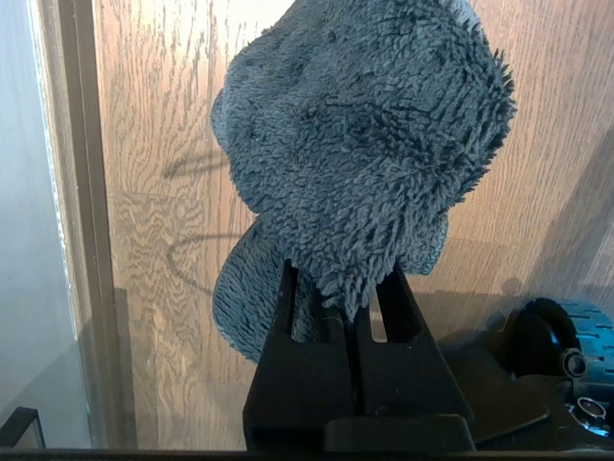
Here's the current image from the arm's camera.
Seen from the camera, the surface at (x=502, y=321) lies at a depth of 59.6 centimetres.
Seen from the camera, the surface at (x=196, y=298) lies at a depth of 57.9 centimetres.
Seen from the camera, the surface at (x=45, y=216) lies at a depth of 41.5 centimetres.
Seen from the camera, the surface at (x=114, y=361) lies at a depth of 61.2 centimetres.
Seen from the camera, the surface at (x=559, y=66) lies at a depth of 44.4 centimetres.
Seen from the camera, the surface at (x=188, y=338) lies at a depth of 61.1 centimetres.
